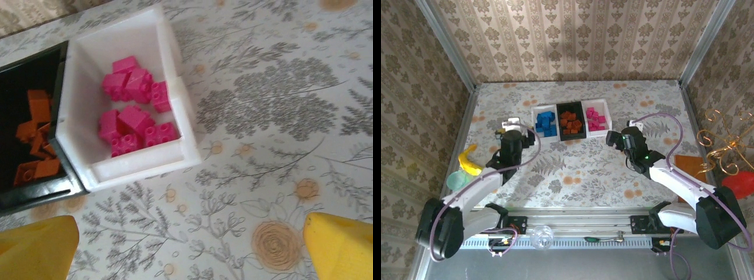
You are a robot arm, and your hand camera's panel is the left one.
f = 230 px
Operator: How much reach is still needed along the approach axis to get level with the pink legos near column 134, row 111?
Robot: about 17.5 cm
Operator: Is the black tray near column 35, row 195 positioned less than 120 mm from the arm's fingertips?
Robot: no
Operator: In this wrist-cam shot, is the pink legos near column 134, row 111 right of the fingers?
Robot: no
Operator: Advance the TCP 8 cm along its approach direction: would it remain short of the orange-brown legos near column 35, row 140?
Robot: yes
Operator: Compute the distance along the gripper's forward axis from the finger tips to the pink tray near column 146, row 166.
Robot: about 11.5 cm
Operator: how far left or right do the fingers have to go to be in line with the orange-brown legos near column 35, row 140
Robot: left 19.0 cm
